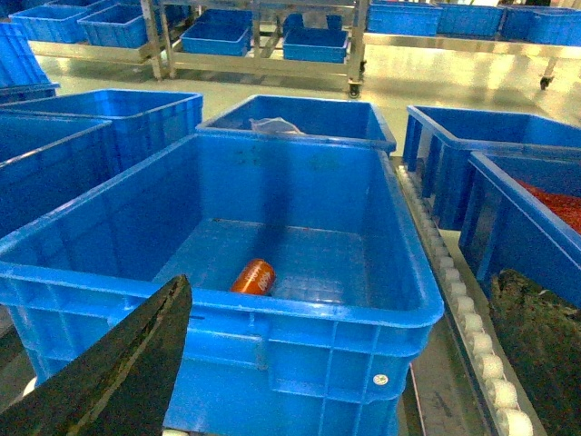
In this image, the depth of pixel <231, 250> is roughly 23.5 in.
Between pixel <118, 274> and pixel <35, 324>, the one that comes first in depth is pixel <35, 324>.
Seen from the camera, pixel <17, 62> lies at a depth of 39.3 in.
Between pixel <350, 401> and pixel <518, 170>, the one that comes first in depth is pixel <350, 401>.
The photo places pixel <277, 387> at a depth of 9.6 in.
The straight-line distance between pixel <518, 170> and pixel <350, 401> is 20.3 in.
